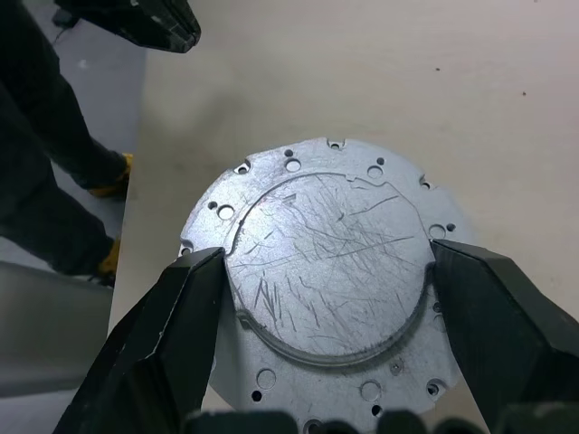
Input: Which one is more in the foreground, the scratched lid at [327, 281] or pixel [172, 368]?
Output: Pixel [172, 368].
Input: Which one is more in the foreground, pixel [406, 216] or pixel [181, 146]?
Output: Pixel [406, 216].
Input: Which one is more in the foreground, pixel [301, 371] or pixel [177, 51]?
Output: Pixel [301, 371].
Input: Say whether pixel [233, 375] is located less than 20 cm from the camera that shot this. True or false?
Output: True.
